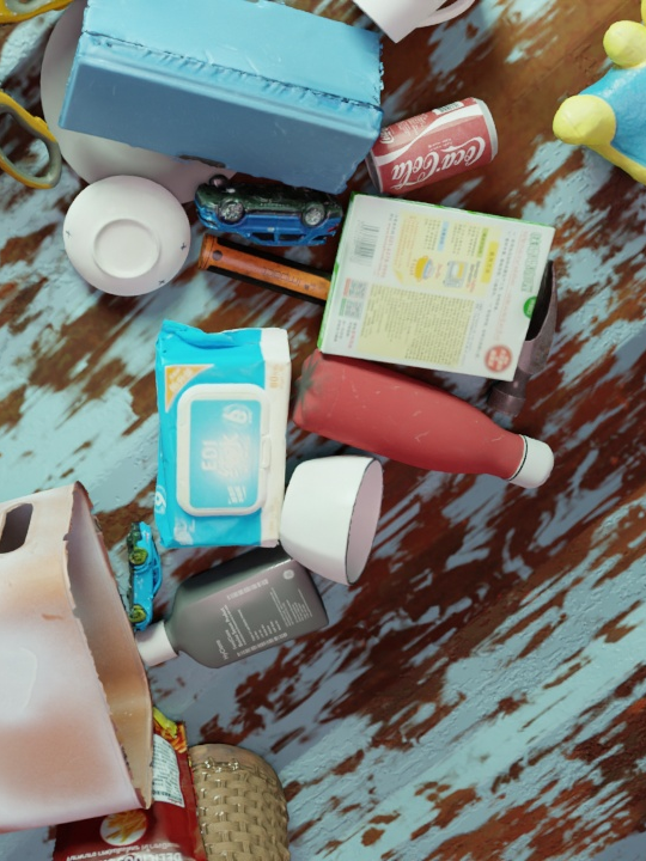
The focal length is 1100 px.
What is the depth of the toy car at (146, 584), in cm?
100.6
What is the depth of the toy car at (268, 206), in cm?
87.9
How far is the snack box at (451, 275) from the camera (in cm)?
89.7
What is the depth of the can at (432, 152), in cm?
87.4
